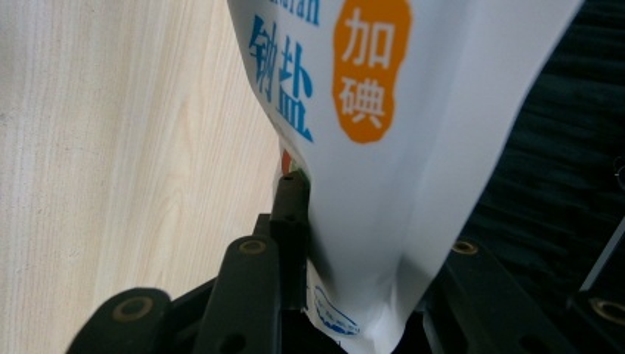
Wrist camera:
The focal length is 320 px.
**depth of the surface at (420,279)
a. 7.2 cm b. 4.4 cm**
a.

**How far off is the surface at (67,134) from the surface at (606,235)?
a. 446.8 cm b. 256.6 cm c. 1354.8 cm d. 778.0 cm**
b.

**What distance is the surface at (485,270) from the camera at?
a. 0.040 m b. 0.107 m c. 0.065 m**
c.

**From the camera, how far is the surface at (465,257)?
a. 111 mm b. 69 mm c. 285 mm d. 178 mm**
b.

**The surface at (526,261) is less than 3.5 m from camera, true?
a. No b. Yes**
b.

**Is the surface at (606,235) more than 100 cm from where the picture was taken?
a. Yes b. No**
a.

